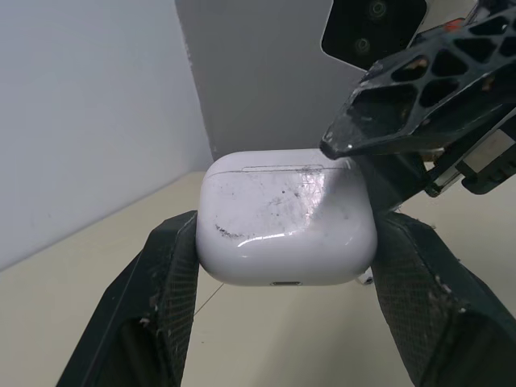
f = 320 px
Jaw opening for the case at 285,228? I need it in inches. 1.9
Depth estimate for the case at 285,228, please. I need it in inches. 3.3
